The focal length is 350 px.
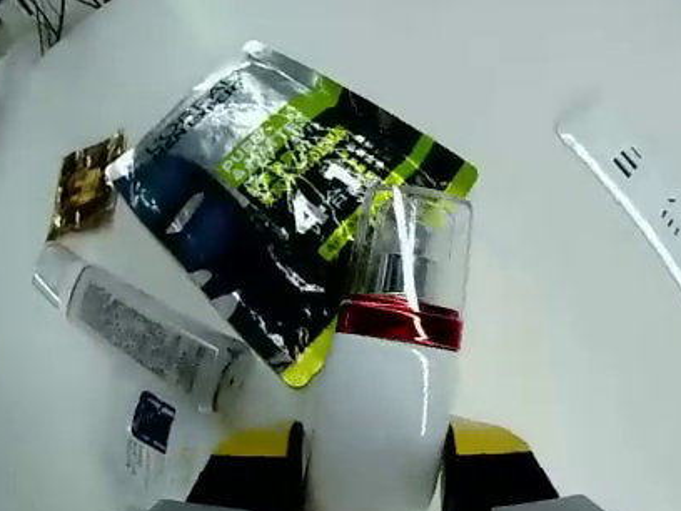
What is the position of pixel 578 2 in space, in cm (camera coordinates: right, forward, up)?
(19.8, 19.4, 22.6)

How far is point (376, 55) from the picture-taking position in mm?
179

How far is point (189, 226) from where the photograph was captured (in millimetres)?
153

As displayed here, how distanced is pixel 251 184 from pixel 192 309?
6.1 centimetres

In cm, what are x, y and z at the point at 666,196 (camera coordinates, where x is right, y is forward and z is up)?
(18.4, 13.5, 3.7)

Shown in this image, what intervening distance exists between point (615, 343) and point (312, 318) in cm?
13.3

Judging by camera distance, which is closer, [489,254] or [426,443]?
[426,443]

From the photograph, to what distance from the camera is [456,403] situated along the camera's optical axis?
121mm

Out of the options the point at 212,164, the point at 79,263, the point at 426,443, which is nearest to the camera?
the point at 426,443

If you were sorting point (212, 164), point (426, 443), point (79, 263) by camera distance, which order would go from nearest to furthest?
1. point (426, 443)
2. point (79, 263)
3. point (212, 164)

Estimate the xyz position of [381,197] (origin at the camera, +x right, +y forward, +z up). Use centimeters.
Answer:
(1.2, 10.7, 1.8)

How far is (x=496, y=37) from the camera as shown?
0.18 metres

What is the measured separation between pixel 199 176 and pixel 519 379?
0.17 m

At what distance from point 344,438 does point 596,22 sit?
334mm

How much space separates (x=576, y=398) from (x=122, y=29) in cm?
43.2

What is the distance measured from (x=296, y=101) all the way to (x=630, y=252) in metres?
0.18

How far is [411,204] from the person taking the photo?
0.342 feet

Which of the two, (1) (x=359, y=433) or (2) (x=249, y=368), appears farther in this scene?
(2) (x=249, y=368)

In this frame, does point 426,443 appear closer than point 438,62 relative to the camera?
Yes

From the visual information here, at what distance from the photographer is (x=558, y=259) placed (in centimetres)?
13.3

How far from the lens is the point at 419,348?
0.09 metres

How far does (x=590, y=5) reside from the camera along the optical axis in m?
0.19

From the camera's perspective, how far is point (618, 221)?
0.14 metres
